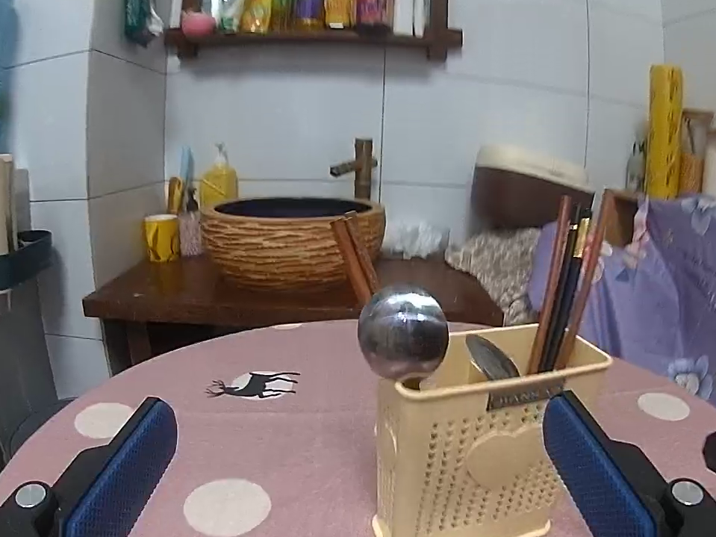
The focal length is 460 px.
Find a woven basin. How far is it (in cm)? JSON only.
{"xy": [292, 245], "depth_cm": 78.7}
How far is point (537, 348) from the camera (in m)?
0.30
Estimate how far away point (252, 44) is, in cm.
106.5
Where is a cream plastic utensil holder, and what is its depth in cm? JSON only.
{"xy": [464, 461], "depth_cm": 24.5}
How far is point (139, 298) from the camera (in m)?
0.79
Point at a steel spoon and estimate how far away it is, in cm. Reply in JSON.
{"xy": [493, 361], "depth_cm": 26.3}
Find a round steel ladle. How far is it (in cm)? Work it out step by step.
Location: (402, 340)
Endpoints: (393, 288), (413, 378)
Apparent size = √((413 - 393)² + (378 - 288)²) = 92 px
Actual size ≈ 4.8 cm
Depth = focal length × actual size / apparent size = 460 × 4.8 / 92 = 24.0 cm
